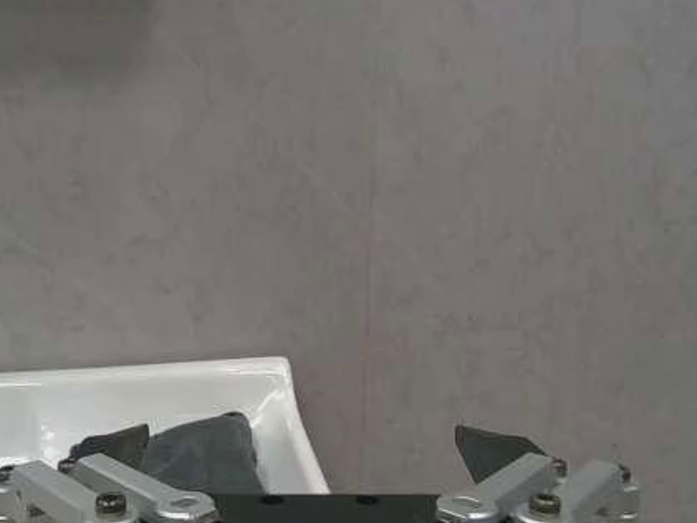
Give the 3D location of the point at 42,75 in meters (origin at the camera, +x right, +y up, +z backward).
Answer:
(-0.237, 0.145, -0.482)

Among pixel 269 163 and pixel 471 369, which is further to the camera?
pixel 471 369

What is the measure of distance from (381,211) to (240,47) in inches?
7.27

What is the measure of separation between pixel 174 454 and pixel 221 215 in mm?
205

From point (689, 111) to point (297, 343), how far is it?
0.43 metres

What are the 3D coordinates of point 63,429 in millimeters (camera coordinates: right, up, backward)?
(-236, -140, -509)

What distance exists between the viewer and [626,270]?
2.207ft

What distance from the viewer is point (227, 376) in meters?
0.55

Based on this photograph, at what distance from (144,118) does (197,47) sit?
0.07m

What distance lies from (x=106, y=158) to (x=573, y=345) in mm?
483

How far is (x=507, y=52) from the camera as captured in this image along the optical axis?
1.922 ft

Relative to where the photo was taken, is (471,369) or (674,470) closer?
(471,369)

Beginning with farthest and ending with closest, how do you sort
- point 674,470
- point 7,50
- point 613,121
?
1. point 674,470
2. point 613,121
3. point 7,50

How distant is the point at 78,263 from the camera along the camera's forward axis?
1.713ft

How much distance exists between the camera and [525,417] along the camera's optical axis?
68.4 cm

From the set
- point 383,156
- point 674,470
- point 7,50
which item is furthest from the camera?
point 674,470

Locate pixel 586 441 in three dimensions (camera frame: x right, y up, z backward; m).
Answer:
(0.251, -0.192, -0.711)

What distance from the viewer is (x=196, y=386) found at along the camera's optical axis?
1.781 ft

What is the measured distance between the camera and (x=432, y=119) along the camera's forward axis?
0.58 m

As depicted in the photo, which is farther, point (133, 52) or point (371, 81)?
point (371, 81)

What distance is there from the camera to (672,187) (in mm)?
664

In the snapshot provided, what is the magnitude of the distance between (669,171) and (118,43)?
518mm

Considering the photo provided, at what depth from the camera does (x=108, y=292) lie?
1.753ft
